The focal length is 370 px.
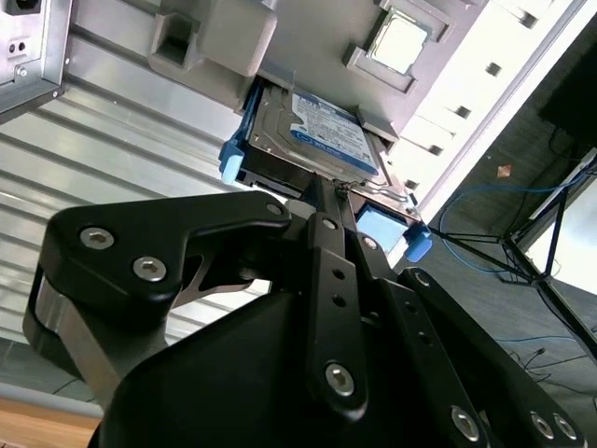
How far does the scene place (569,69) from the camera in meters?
1.030

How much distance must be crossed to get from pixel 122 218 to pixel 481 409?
0.313 feet

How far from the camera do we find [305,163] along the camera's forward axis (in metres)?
0.184

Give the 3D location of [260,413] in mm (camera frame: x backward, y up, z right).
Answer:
(-60, -31, -6)

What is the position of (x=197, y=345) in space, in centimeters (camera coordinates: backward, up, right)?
(-6.7, -2.2, -1.8)

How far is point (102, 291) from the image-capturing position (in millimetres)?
67

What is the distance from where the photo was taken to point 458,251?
142.7cm

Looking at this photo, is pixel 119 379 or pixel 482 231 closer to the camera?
pixel 119 379

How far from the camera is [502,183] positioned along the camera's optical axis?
48.70 inches

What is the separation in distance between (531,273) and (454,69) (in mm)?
1051

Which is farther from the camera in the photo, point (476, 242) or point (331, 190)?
point (476, 242)

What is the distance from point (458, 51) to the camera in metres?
0.292

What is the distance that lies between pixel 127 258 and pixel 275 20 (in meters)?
0.128

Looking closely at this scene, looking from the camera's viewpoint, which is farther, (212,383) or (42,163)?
(42,163)

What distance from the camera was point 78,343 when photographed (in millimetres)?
71

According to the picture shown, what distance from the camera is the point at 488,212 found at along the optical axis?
1.303m

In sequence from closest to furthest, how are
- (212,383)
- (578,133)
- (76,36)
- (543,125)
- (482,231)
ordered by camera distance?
1. (212,383)
2. (76,36)
3. (578,133)
4. (543,125)
5. (482,231)

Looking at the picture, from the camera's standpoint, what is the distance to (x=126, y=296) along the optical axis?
0.066m

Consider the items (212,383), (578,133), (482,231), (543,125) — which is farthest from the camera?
(482,231)

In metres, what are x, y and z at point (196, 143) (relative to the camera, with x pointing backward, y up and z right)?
(-0.334, 0.071, -0.091)

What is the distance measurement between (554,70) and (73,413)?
1.529 metres

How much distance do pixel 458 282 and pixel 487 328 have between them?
1.153 feet

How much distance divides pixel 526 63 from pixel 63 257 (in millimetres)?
354
